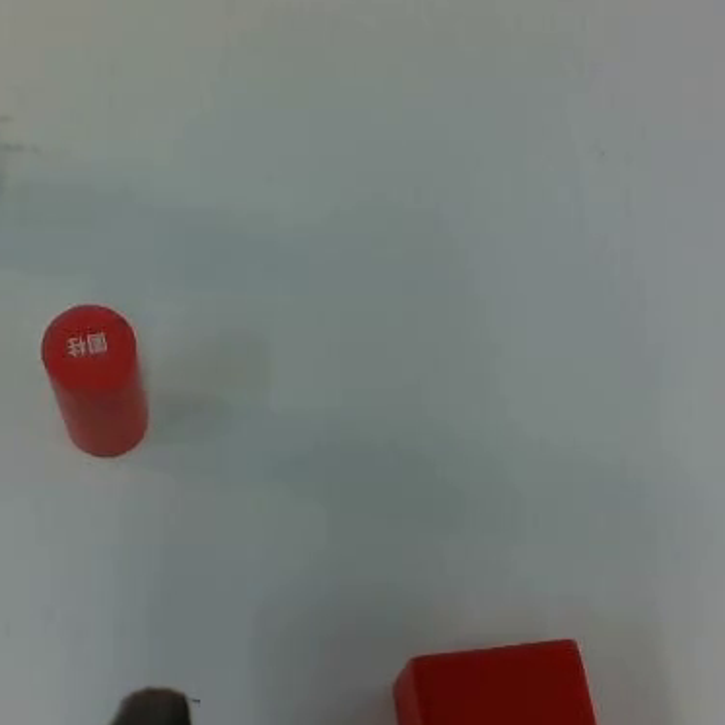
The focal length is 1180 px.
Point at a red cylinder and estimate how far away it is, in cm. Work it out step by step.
Location: (88, 350)
Opposite edges: (57, 395), (139, 365)
Apparent size = √((139 - 57)² + (395 - 365)²) = 87 px
Real size ≈ 2.7 cm
Depth = focal length · real size / apparent size = 1180 · 2.7 / 87 = 36.6 cm
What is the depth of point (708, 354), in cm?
42.6
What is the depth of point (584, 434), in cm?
41.5
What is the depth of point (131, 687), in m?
0.383
